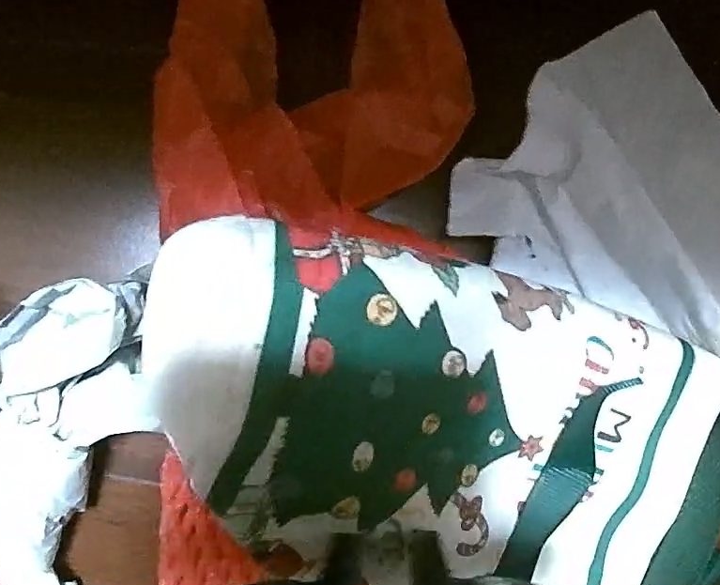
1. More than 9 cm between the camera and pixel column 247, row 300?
Yes.
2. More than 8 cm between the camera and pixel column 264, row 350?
Yes.
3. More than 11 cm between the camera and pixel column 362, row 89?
Yes.
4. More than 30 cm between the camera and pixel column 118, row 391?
No.
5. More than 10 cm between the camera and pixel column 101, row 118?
Yes.
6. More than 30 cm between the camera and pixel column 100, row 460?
No.
